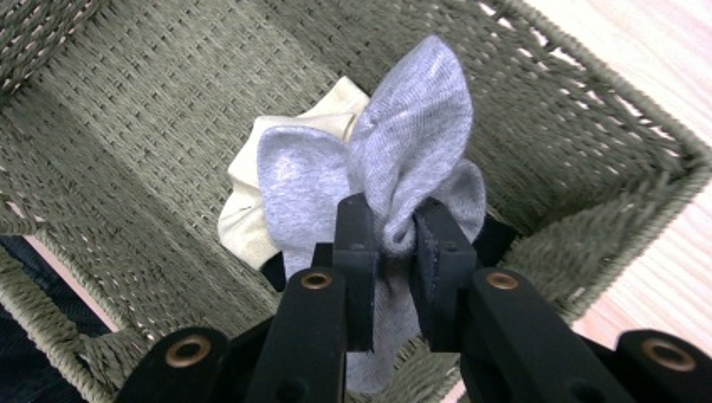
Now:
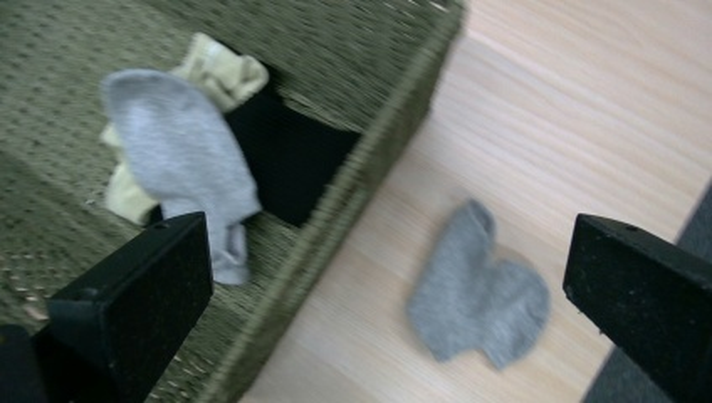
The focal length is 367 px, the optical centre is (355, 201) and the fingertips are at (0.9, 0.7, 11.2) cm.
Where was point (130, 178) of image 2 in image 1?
[255, 221]
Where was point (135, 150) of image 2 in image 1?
[275, 200]
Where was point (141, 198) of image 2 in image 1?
[265, 245]
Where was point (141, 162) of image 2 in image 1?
[279, 214]
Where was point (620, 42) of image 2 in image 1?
out of view
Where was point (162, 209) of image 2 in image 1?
[283, 258]
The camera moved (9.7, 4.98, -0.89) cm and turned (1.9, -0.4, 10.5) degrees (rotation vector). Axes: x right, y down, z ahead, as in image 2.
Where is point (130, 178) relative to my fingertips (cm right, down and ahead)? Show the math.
In image 1: (255, 221)
Lens distortion: small
With the camera's turn undone = (255, 221) rotated by (-1.9, 0.4, -10.5) degrees = (264, 251)
Parallax in x = 264 - 130 = 134 px
Pixels from centre = 264 - 355 = -91 px
Depth = (focal length * move right - pixels from centre * move ahead) / parallax = (367 * 9.7 - (-91) * (-0.89)) / 134 = (3559.9 - 80.99) / 134 = 3478.91 / 134 = 26.0 cm
Right of the camera ~ -16.1 cm
Down from the camera ~ -1.6 cm
From the fingertips = (right, down, depth) - fingertips = (-16.1, -1.6, 26.0) - (0.9, 0.7, 11.2) = (-17.0, -2.3, 14.8) cm
Is that point where the fingertips would close? no
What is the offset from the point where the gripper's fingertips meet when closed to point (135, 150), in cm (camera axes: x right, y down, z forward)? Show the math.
In image 1: (275, 200)
Lens distortion: small
With the camera's turn undone = (275, 200) rotated by (-1.9, 0.4, -10.5) degrees = (280, 226)
Parallax in x = 280 - 135 = 145 px
Pixels from centre = 280 - 355 = -75 px
Depth = (focal length * move right - pixels from centre * move ahead) / parallax = (367 * 9.7 - (-75) * (-0.89)) / 145 = (3559.9 - 66.75) / 145 = 3493.15 / 145 = 24.1 cm
Right of the camera ~ -14.6 cm
Down from the camera ~ -3.4 cm
From the fingertips = (right, down, depth) - fingertips = (-14.6, -3.4, 24.1) - (0.9, 0.7, 11.2) = (-15.5, -4.1, 12.9) cm
Is that point where the fingertips would close? no
